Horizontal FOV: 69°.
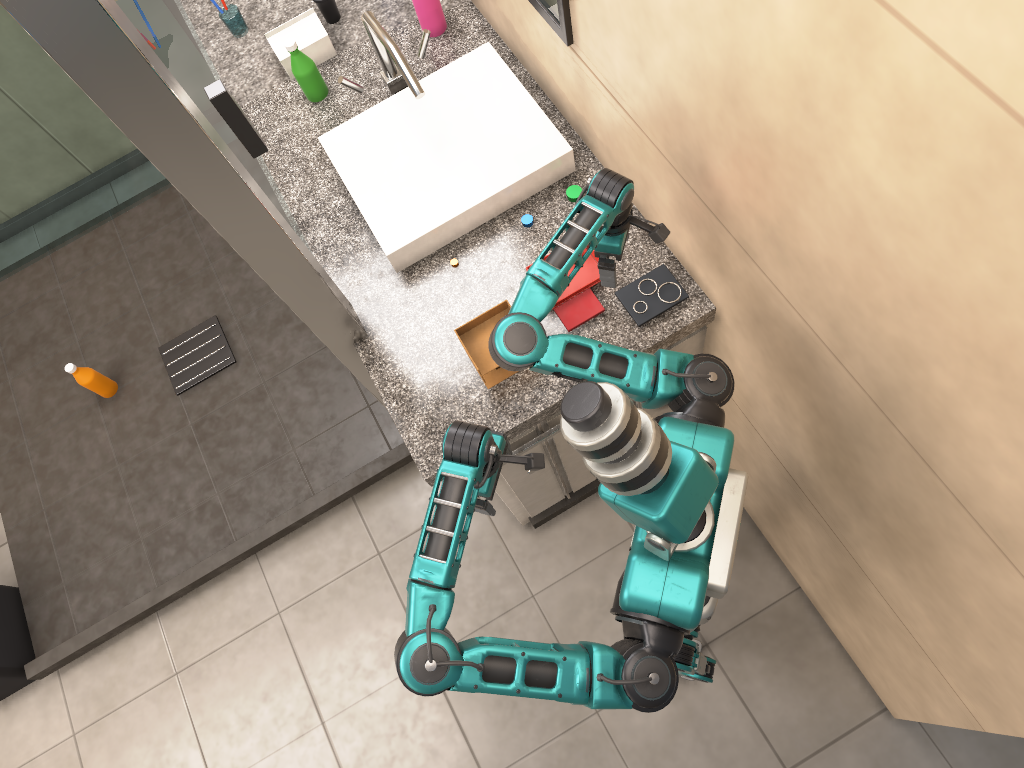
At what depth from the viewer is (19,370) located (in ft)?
9.565

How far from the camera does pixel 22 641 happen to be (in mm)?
2468

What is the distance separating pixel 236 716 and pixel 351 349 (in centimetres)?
138.1

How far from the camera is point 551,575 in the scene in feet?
7.703

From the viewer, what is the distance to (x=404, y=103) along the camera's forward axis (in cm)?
186.2

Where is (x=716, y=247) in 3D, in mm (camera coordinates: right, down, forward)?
(395, -263, 1431)

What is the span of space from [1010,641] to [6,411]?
3.225m

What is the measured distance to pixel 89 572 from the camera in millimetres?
2548

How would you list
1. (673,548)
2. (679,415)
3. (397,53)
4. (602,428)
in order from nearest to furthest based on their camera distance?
(602,428), (673,548), (679,415), (397,53)

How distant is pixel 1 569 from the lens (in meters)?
2.675

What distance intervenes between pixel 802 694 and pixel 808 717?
6.0 centimetres

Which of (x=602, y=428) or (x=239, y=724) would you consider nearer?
(x=602, y=428)

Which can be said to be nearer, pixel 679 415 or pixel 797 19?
pixel 797 19

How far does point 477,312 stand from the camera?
1.699 metres

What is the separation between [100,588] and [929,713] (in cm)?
250.8

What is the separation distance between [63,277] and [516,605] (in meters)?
2.296

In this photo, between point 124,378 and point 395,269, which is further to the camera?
point 124,378

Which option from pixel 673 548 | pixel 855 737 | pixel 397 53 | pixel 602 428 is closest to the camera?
pixel 602 428

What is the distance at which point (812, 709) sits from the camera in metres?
2.093

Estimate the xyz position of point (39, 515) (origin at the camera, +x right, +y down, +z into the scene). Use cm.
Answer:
(-169.6, 47.2, 266.2)

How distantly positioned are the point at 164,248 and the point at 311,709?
1.892 m

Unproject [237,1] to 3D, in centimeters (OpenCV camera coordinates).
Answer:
(-82.4, -114.8, 222.6)

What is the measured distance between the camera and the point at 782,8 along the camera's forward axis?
34.49 inches
